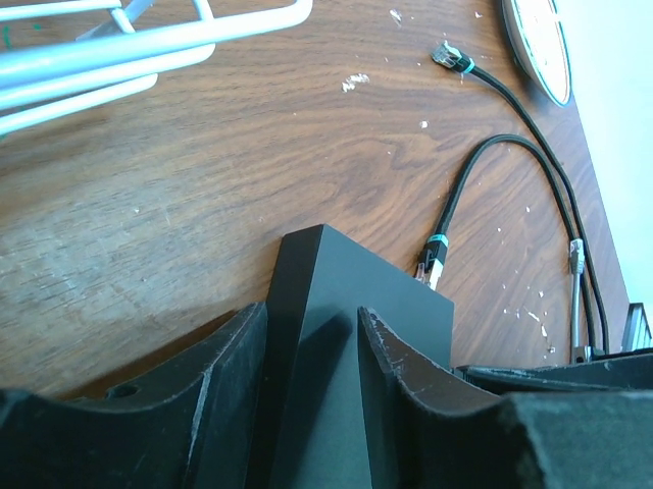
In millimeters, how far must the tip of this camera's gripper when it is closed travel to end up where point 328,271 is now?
17

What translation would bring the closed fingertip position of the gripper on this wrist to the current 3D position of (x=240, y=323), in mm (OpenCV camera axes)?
(-19, -2, -30)

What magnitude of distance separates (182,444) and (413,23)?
304mm

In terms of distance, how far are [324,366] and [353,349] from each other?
0.01 m

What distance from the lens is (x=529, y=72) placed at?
42.4 centimetres

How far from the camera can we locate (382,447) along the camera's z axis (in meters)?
0.08

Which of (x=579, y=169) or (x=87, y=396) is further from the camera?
(x=579, y=169)

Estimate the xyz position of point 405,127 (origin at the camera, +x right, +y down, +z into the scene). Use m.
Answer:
(0.046, -0.076, 0.252)

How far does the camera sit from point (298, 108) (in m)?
0.19

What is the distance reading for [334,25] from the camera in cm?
21.7

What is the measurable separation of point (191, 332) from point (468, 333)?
197 mm

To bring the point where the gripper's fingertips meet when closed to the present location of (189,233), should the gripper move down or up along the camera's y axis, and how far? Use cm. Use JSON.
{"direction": "up", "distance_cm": 2.9}

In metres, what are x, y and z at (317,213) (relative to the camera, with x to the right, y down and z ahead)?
(-0.007, -0.016, 0.186)

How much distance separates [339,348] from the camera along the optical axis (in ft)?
0.48

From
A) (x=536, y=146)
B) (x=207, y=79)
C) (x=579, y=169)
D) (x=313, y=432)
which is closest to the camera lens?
(x=313, y=432)

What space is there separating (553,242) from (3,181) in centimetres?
46.3

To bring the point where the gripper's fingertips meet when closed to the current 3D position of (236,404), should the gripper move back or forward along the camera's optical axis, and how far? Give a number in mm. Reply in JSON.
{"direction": "back", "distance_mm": 53}

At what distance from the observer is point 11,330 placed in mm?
102

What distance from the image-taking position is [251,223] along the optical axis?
0.523ft

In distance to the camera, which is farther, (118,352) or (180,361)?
(118,352)

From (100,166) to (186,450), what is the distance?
0.10 metres

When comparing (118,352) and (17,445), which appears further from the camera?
(118,352)

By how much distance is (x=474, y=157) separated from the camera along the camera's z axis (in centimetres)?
31.2

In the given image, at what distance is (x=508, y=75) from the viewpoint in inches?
16.28

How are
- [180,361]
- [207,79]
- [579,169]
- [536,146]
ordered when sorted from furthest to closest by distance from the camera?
[579,169]
[536,146]
[207,79]
[180,361]

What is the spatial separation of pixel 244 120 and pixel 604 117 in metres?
0.74

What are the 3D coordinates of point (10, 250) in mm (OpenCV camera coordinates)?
(-85, 1, 104)
